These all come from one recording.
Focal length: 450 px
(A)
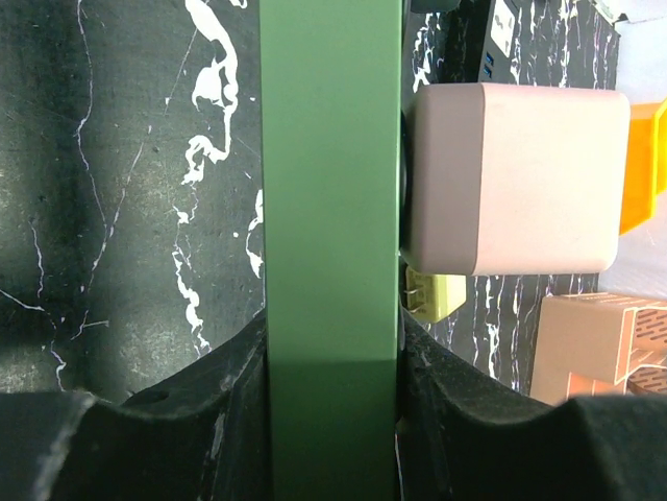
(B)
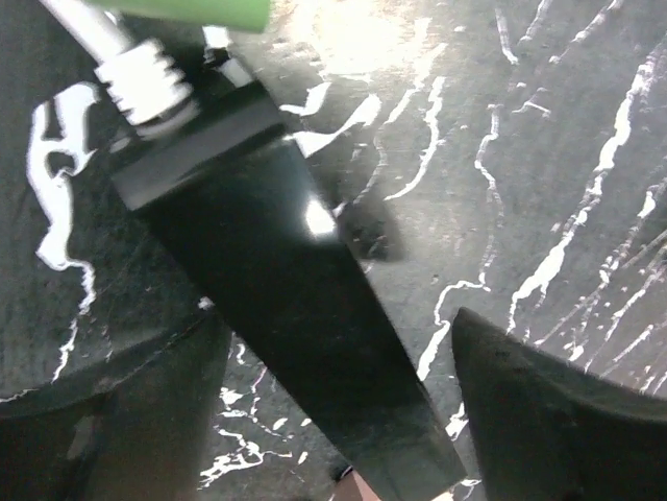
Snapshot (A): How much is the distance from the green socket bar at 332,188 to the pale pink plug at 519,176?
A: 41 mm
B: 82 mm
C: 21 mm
A
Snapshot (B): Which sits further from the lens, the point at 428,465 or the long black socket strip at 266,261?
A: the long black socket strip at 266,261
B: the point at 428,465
B
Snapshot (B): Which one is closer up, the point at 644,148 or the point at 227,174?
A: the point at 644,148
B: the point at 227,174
B
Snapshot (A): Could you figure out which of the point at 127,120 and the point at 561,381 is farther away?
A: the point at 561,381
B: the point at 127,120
A
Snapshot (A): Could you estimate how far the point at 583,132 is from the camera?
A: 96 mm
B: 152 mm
A
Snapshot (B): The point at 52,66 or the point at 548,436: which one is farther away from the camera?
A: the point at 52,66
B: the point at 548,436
A
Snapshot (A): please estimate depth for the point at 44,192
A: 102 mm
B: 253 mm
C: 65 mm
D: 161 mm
D
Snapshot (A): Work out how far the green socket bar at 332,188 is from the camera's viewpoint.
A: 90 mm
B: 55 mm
A
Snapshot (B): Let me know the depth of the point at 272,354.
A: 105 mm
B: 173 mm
A
